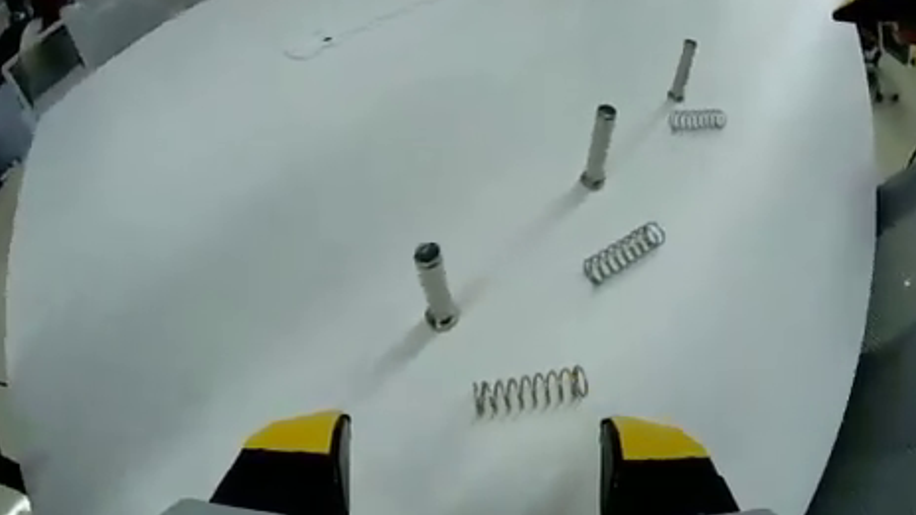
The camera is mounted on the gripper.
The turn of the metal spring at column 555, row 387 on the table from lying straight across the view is 6°.
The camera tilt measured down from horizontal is 55°.
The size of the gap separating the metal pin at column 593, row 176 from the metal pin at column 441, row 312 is 11.9 cm.
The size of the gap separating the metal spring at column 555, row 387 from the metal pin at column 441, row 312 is 3.3 cm.
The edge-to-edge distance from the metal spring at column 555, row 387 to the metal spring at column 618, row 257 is 4.9 cm.
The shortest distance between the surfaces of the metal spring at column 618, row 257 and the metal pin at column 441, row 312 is 7.2 cm.
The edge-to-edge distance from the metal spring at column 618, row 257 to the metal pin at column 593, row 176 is 4.2 cm.
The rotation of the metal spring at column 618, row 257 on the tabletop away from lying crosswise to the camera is 28°.
